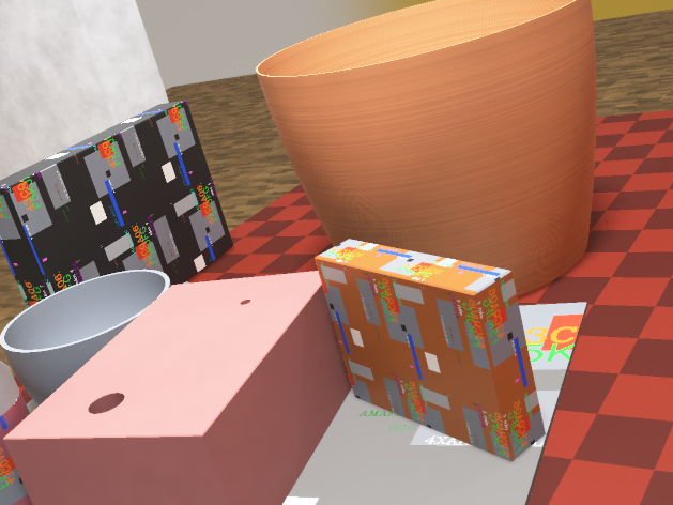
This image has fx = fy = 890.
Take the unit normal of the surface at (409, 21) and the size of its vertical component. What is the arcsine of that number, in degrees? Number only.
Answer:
2
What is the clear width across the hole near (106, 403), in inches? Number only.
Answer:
0.7
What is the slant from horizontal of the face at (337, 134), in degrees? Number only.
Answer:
85
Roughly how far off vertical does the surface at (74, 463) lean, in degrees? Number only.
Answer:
0
